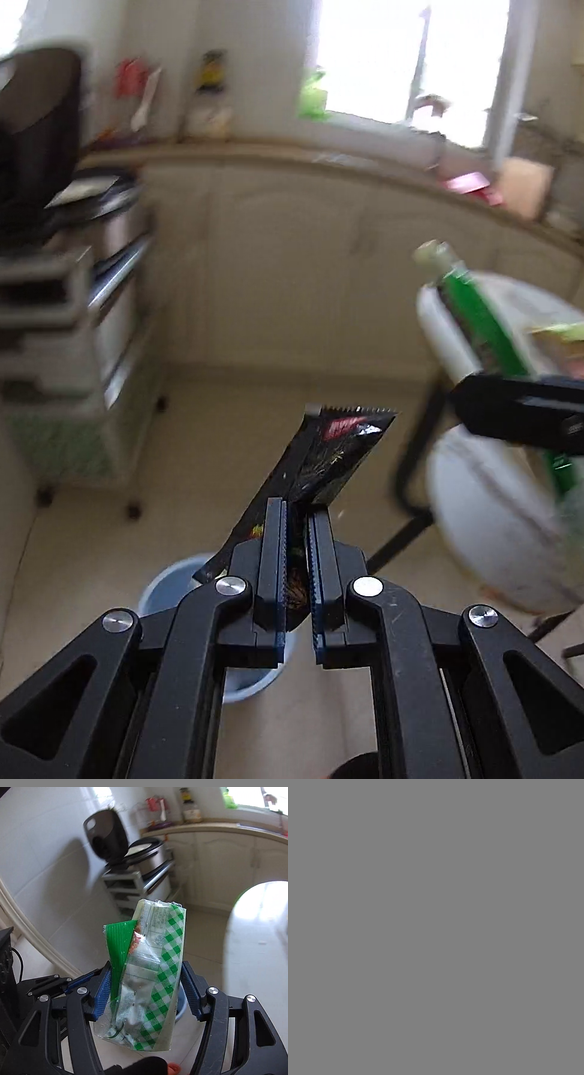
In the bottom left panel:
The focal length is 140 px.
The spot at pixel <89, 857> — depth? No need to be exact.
68 cm.
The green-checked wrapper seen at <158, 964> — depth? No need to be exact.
9 cm.
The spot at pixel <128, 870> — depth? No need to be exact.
63 cm.
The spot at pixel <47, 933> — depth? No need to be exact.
60 cm.
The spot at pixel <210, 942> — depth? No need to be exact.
95 cm.
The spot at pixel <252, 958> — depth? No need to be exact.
15 cm.
